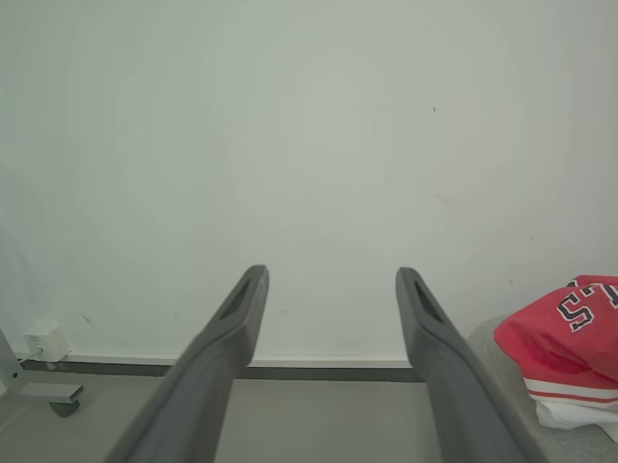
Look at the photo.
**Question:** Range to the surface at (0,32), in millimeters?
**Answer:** Roughly 658 millimeters.

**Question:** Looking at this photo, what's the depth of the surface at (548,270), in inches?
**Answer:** The camera is 22.5 inches from the surface at (548,270).

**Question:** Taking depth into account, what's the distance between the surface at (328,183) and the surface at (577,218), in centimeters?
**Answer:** About 44.6 centimeters, straight-line.

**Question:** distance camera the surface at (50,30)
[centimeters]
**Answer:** The camera is 63.6 centimeters from the surface at (50,30).

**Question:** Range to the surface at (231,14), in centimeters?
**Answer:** 56.1 centimeters, roughly.

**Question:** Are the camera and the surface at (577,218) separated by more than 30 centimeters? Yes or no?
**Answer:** Yes

